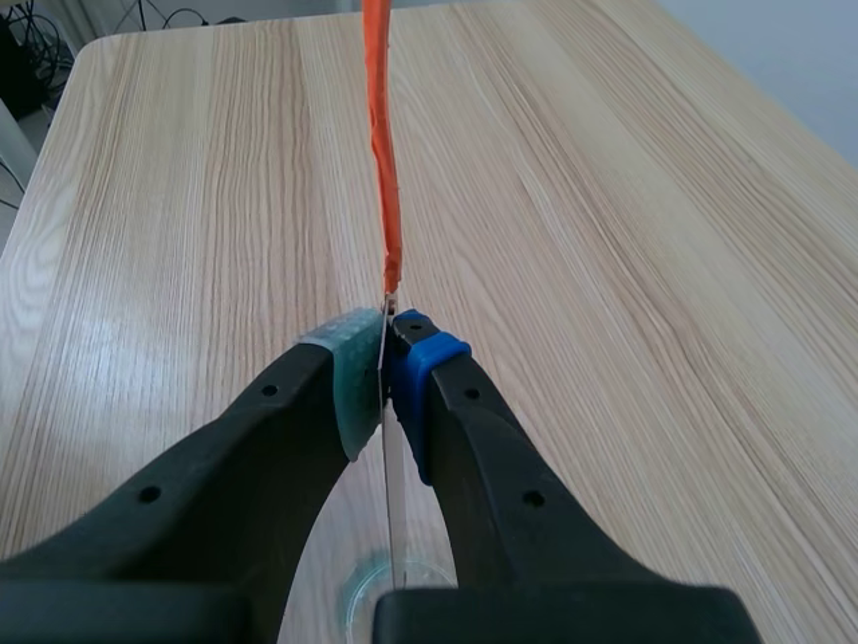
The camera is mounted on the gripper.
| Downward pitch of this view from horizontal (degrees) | 53° |
